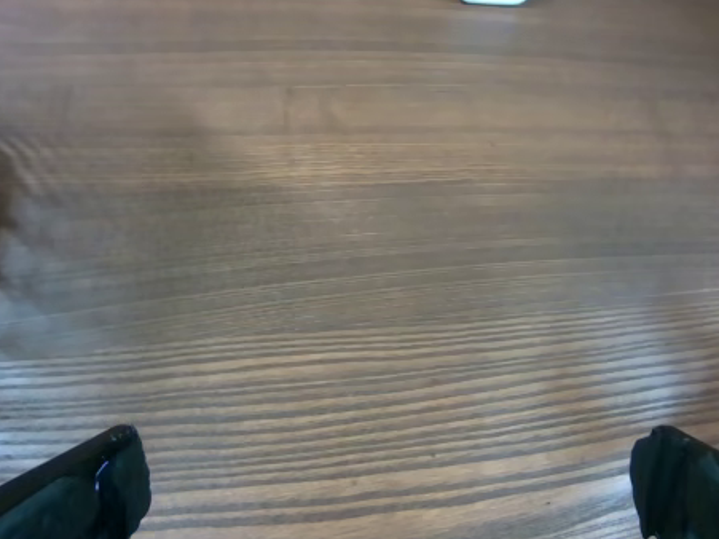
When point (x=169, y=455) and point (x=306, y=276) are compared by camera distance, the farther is point (x=306, y=276).
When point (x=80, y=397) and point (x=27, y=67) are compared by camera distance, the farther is point (x=27, y=67).
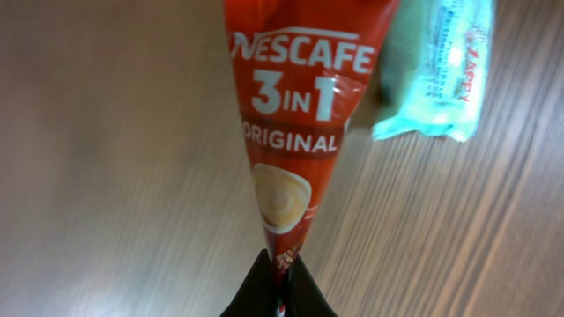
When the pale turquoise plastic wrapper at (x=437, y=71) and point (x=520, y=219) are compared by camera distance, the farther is point (x=520, y=219).
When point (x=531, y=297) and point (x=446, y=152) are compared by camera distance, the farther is point (x=531, y=297).
